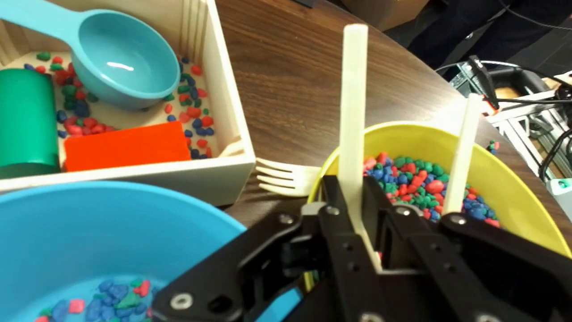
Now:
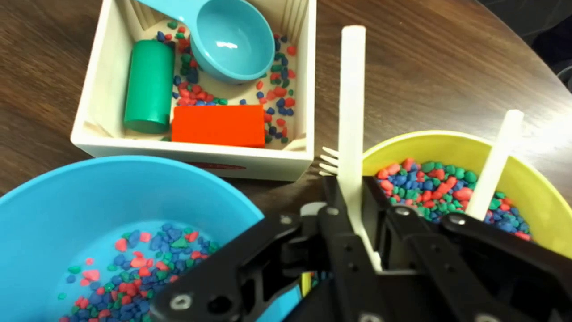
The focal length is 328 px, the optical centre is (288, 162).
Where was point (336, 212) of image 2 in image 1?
on the gripper
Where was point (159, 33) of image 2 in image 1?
[26, 65]
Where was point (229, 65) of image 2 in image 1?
[129, 85]
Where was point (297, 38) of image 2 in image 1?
[201, 55]
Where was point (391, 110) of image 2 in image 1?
[310, 115]
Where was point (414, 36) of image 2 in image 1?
[312, 48]
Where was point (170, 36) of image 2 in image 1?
[43, 68]
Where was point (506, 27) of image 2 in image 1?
[383, 34]
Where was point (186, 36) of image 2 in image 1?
[64, 66]
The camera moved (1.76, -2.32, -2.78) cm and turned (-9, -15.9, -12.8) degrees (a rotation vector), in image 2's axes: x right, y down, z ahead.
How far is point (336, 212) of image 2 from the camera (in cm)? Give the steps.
In image 1: it moves with the camera, so can't triangulate
Estimated depth ≈ 12.8 cm
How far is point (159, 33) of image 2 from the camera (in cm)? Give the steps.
In image 1: (26, 65)
Lens distortion: small
Corrected for the turn = (26, 65) rotated by (9, 15.9, 12.8) degrees = (168, -17)
Disparity in y = -17 - 33 = -50 px
Pixels from centre = -17 - 162 = -179 px
Depth = (focal length · move down - pixels from centre · move ahead) / disparity = (328 · (-2.32) - (-179) · (-2.78)) / (-50) = (-760.96 - 497.62) / (-50) = -1258.58 / (-50) = 25.2 cm
